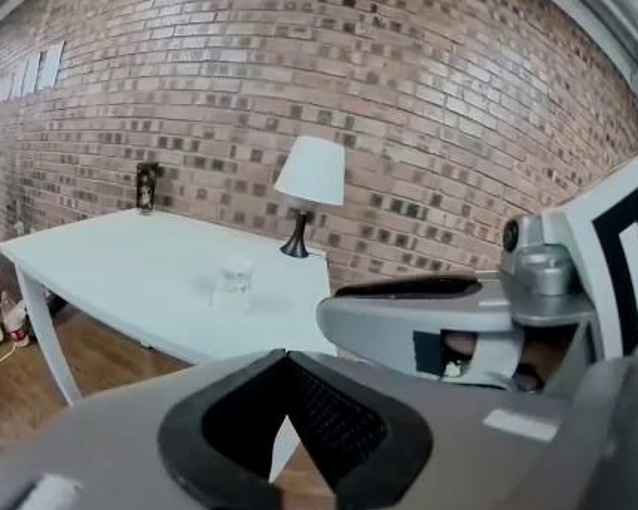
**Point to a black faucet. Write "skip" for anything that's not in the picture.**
skip

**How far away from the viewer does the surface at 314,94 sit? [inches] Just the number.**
27.1

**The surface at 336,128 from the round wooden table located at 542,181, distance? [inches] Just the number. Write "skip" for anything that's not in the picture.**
skip

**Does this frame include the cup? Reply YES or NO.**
YES

